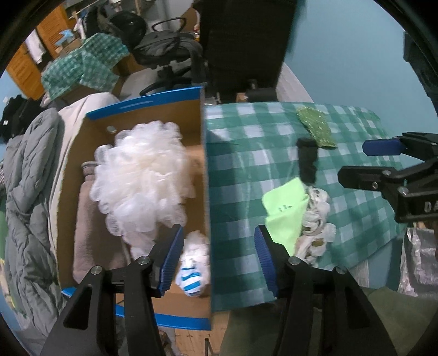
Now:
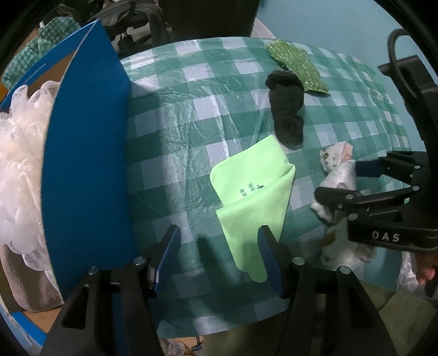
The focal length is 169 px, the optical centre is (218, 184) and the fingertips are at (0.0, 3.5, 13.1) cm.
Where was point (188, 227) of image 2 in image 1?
[248, 227]
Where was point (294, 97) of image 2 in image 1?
[312, 154]
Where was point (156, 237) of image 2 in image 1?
[228, 233]
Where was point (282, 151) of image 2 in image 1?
[302, 187]
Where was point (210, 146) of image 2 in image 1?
[263, 182]
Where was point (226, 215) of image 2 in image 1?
[270, 221]
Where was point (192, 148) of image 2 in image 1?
[252, 182]
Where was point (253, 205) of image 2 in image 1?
[285, 216]
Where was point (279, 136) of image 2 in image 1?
[301, 178]
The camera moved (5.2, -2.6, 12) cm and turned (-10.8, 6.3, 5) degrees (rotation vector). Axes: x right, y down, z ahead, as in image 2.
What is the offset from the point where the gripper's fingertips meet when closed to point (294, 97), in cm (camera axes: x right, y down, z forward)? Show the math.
In image 1: (312, 154)
Lens distortion: too large to triangulate
Estimated depth ~ 14.7 cm
Right of the camera ~ 8.1 cm
Down from the camera ~ -9.2 cm
Offset = (right, down, depth) - fingertips = (8.1, -9.2, 14.7) - (0.0, 3.5, 13.1) = (8.1, -12.7, 1.6) cm
Between the fingers? no
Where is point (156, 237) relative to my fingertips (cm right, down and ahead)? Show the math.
In image 1: (228, 233)
Lens distortion: too large to triangulate
Estimated depth ~ 15.4 cm
Right of the camera ~ -6.1 cm
Down from the camera ~ 5.2 cm
Offset = (right, down, depth) - fingertips = (-6.1, 5.2, 15.4) - (0.0, 3.5, 13.1) = (-6.1, 1.7, 2.3) cm
Between the fingers? no
